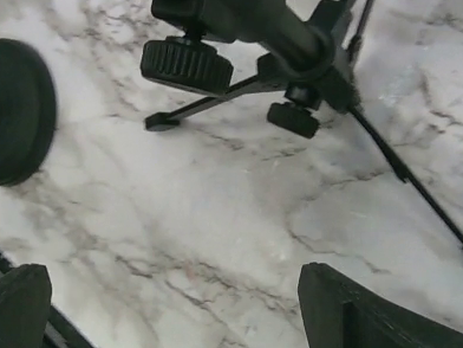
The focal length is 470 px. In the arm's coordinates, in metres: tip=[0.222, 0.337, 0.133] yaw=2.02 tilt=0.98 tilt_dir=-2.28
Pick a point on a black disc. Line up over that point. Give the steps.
Black disc: at (1, 110)
Where the gripper would land: (292, 248)
Gap right in the picture: about -0.205 m
Gap up in the picture: about 0.093 m
Picture right, in the arm's axes = (cos(yaw), sin(yaw)) = (cos(2.02), sin(2.02)) = (-0.434, 0.901)
Picture up, in the arm's axes = (-sin(yaw), cos(yaw)) = (-0.901, -0.434)
Move = gap right * picture right + gap up * picture up = -0.205 * (-0.434, 0.901) + 0.093 * (-0.901, -0.434) = (0.005, -0.225) m
Target = tip + move = (0.222, 0.337) + (0.005, -0.225) = (0.227, 0.112) m
Distance to move = sqrt(0.005^2 + (-0.225)^2) = 0.225 m
Lined up before the move (within 0.02 m)? 0.225 >= 0.02, so no
